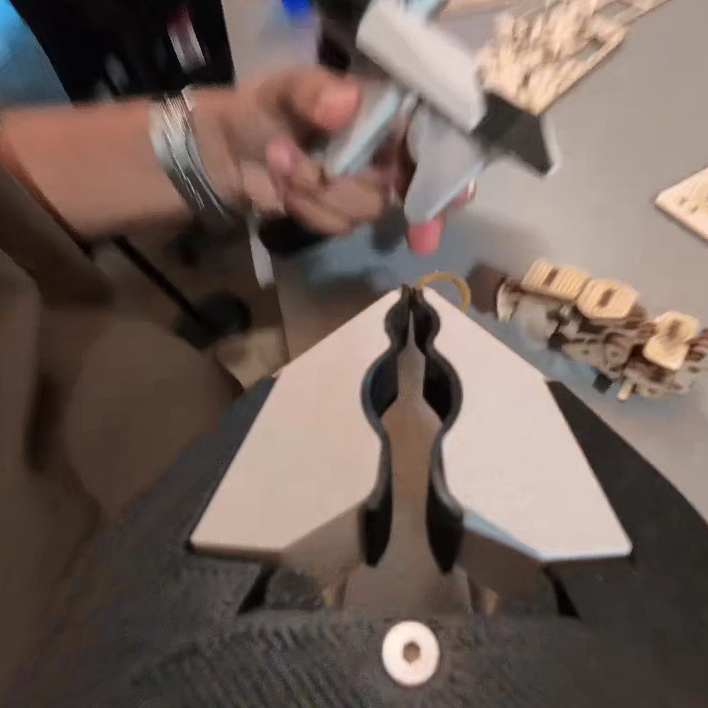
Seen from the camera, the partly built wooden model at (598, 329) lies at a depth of 7 inches.
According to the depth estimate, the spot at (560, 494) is 3 inches from the camera.
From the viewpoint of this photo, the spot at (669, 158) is 9 inches away.
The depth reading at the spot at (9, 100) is 122 inches.
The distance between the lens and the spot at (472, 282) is 9 inches.
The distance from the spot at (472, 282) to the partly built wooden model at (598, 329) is 3 inches.
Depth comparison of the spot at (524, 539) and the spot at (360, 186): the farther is the spot at (360, 186).
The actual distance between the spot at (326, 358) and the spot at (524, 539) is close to 2 inches.
